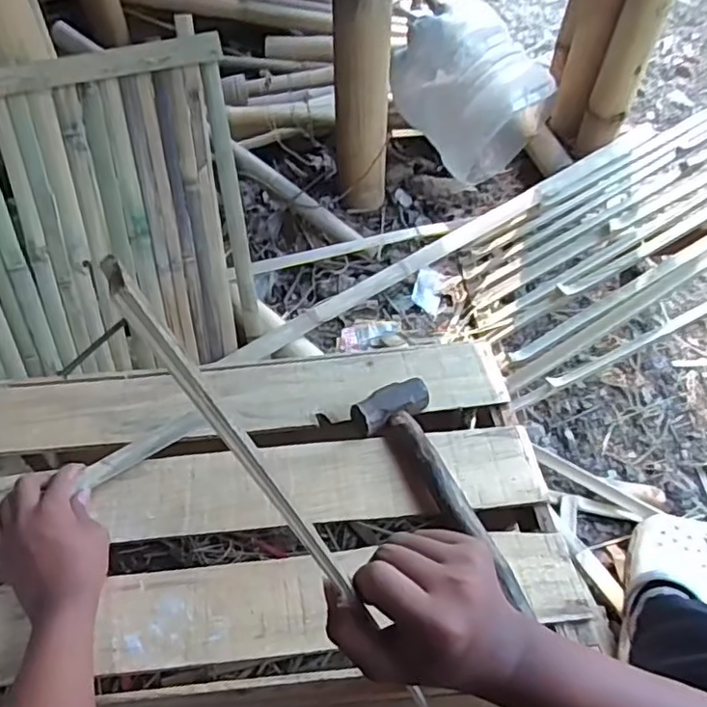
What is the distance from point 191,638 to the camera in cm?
51.5

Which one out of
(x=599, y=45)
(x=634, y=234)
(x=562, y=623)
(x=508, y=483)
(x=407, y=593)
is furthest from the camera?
(x=599, y=45)

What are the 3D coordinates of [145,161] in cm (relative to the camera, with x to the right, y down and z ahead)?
(-30.4, -27.2, 93.9)

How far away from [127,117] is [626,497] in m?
0.915

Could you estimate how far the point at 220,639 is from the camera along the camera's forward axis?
20.34 inches

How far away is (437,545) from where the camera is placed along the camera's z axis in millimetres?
358

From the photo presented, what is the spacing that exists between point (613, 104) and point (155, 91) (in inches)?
34.02

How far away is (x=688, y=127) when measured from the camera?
1.175 metres

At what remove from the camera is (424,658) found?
1.074 ft

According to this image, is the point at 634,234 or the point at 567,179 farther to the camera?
the point at 567,179

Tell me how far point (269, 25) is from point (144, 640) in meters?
1.570

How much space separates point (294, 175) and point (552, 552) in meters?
1.012

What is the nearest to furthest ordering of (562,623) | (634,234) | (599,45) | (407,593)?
(407,593) < (562,623) < (634,234) < (599,45)

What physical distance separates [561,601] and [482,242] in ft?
2.857

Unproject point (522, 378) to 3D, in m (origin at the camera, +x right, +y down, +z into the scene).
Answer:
(0.279, 0.048, 1.080)

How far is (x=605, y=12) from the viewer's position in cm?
124.3

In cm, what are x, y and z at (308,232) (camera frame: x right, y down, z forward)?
(-9.3, -23.0, 128.6)

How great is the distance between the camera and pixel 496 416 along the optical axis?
2.281ft

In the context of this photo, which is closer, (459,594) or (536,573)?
(459,594)

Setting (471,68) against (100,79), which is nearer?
(100,79)

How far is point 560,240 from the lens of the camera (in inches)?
48.87

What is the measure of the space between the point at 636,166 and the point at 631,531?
2.108 ft

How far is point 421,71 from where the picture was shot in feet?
4.359
